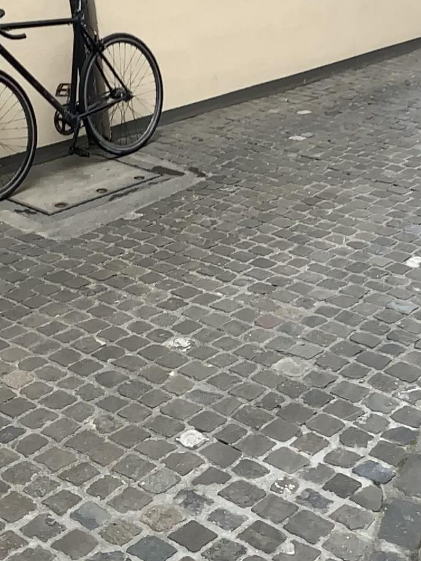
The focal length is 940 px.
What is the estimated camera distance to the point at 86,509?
7.95ft

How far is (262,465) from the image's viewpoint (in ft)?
8.49

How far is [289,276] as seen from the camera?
3.74 metres

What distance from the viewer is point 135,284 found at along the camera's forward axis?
3.71 metres

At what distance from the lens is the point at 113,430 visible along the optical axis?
2.77 m

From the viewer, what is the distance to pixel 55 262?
154 inches

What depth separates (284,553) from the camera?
2254 millimetres

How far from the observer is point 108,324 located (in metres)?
3.40

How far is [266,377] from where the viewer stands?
9.94 feet
